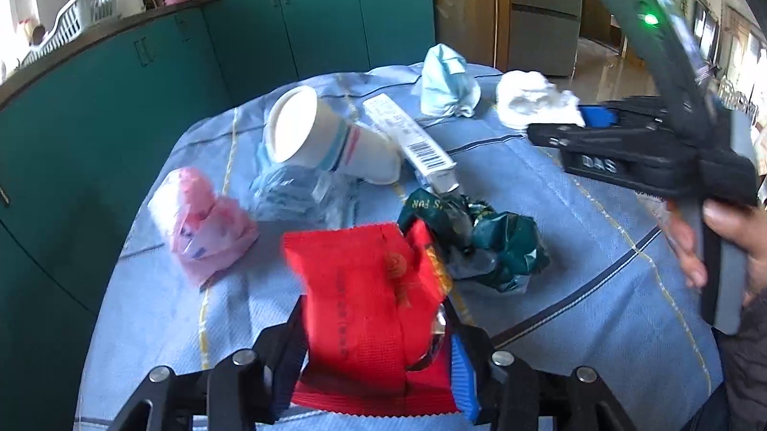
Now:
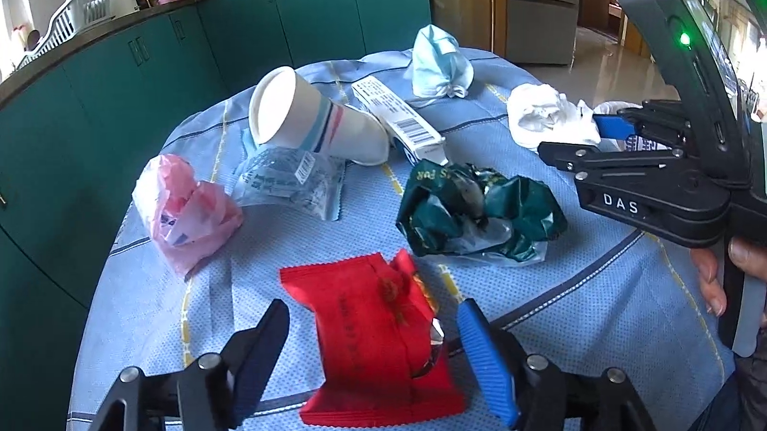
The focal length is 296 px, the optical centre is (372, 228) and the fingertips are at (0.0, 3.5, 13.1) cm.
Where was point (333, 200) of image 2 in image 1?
[347, 217]
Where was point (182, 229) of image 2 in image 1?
[201, 243]
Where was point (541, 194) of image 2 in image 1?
[528, 230]
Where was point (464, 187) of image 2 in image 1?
[455, 218]
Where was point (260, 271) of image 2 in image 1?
[277, 284]
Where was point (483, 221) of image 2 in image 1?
[471, 251]
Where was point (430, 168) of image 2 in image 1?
[425, 198]
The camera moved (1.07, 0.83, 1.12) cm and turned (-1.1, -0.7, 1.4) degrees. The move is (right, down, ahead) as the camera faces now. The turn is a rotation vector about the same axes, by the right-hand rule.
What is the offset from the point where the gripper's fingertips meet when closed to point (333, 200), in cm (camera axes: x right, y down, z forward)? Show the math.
Same point in image 1: (347, 217)
Lens distortion: small
Without the rotation = (347, 217) rotated by (1.1, 0.7, -1.4) degrees = (350, 212)
Parallax in x = 350 - 333 = 17 px
Pixels from centre = 350 - 372 = -22 px
Depth = (focal length * move right - pixels from centre * move ahead) / parallax = (296 * 1.07 - (-22) * 1.12) / 17 = (316.72 - (-24.64)) / 17 = 341.36 / 17 = 20.1 cm
Right of the camera = (x - centre x) * depth / focal length = (333 - 372) * 20.1 / 296 = -2.6 cm
Down from the camera = (y - centre y) * depth / focal length = (200 - 228) * 20.1 / 296 = -1.9 cm
From the fingertips = (right, down, depth) - fingertips = (-2.6, -1.9, 20.1) - (0.0, 3.5, 13.1) = (-2.6, -5.4, 7.0) cm
If I closed now, would that point be between the fingertips? no
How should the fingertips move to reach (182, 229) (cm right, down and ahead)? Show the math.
Same point in image 1: (201, 243)
Lens distortion: too large to triangulate
Depth by eye ≈ 15.3 cm
Right of the camera ≈ -11.5 cm
Down from the camera ≈ 0.1 cm
From the fingertips = (right, down, depth) - fingertips = (-11.5, 0.1, 15.3) - (0.0, 3.5, 13.1) = (-11.5, -3.4, 2.2) cm
If I closed now, would that point be between the fingertips? no
